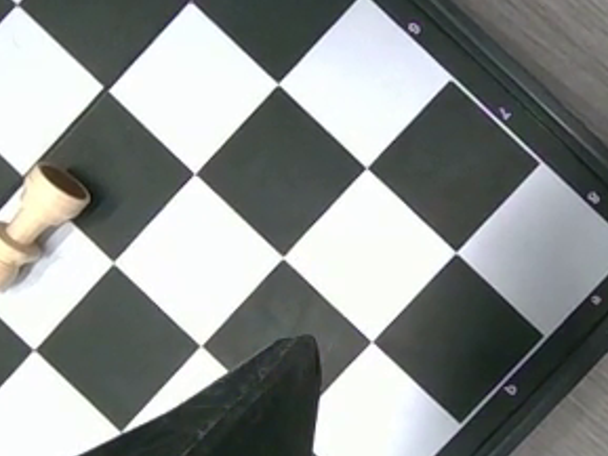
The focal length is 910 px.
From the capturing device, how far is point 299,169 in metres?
0.271

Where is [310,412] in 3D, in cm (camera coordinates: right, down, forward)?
(0.2, 3.0, 14.8)

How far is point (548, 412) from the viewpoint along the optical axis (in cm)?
25.8

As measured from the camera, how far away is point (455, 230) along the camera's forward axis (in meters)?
0.260

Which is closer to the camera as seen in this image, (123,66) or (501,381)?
(501,381)

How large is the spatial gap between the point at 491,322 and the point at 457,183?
0.041m

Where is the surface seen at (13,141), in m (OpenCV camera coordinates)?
(-0.082, -0.025, 0.292)

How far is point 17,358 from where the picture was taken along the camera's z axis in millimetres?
291

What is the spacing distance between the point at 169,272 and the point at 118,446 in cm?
17.8

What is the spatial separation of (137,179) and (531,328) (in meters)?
0.123

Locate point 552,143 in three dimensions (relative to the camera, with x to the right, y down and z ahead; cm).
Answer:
(7.1, -2.4, 25.4)

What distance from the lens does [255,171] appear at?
274mm

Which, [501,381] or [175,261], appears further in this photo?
[175,261]

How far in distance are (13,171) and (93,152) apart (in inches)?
0.97

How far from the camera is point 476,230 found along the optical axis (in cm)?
25.9

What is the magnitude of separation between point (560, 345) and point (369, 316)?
0.184 feet

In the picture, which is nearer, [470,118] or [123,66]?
[470,118]

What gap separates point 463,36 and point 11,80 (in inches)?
5.26

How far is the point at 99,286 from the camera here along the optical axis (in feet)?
0.935

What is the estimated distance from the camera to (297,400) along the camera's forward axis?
0.138m

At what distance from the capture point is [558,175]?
0.253 meters
